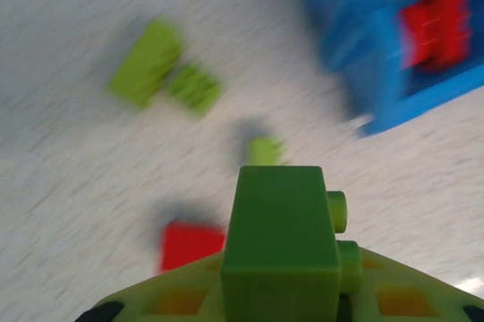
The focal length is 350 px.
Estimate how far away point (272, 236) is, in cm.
6.2
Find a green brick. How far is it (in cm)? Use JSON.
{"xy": [287, 270], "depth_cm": 5.6}
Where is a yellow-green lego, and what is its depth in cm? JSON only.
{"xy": [140, 76], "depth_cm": 23.8}
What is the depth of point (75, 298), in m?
0.24
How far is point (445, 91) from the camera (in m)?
0.24
